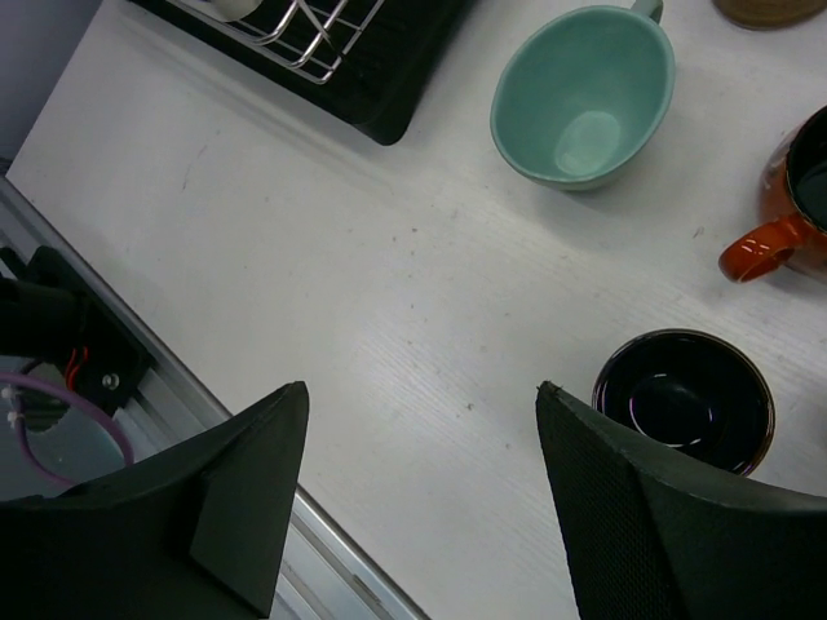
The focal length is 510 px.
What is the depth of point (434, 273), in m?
0.33
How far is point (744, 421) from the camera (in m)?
0.21
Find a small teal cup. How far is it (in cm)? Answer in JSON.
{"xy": [584, 91], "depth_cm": 29.1}
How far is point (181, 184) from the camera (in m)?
0.44
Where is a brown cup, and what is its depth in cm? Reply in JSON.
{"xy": [791, 238], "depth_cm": 21.0}
